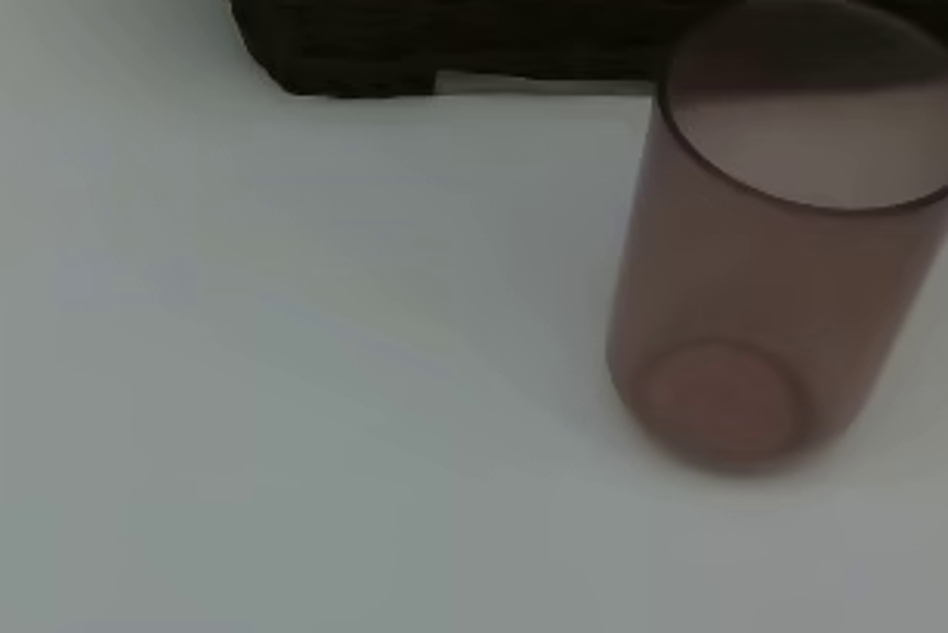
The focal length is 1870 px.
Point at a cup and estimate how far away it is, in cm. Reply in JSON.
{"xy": [792, 230], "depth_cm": 37.0}
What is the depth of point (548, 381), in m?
0.46
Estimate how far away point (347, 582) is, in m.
0.42
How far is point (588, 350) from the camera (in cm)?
46.9
